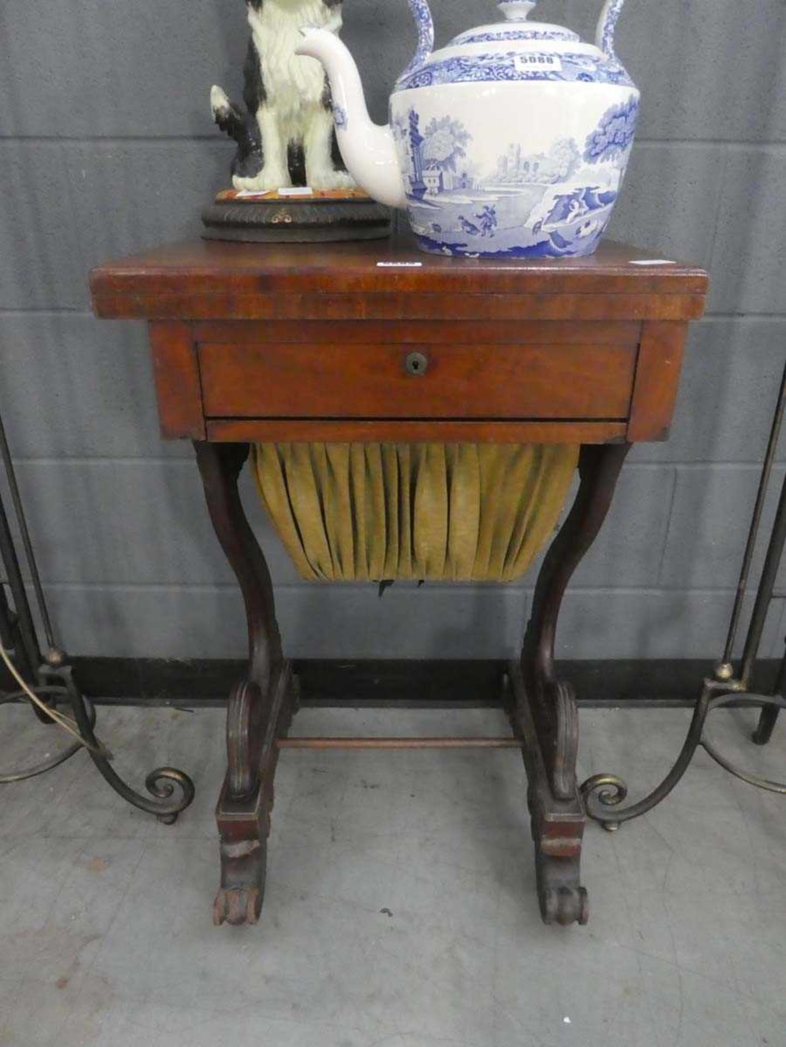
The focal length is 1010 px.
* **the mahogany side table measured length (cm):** 60.3
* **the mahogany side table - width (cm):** 42.6
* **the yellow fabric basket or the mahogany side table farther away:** yellow fabric basket
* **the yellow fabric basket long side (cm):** 31.8
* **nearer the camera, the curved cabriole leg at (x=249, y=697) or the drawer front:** drawer front
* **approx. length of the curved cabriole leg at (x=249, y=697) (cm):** 52.7
